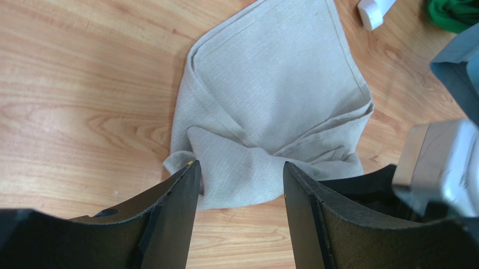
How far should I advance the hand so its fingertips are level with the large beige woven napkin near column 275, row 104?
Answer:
4.1 inches ahead.
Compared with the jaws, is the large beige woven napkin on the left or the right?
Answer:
right
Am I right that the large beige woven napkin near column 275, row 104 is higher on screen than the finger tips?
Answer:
Yes.
